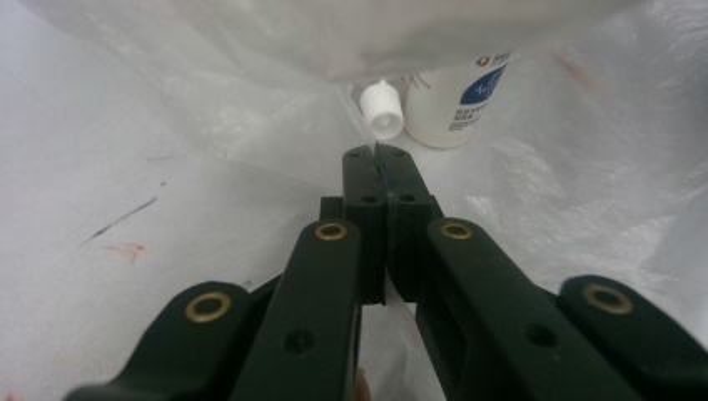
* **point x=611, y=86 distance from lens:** 7.0 inches
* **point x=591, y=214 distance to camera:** 5.3 inches
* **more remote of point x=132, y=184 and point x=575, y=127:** point x=575, y=127
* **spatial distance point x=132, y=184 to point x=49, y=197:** 1.0 inches
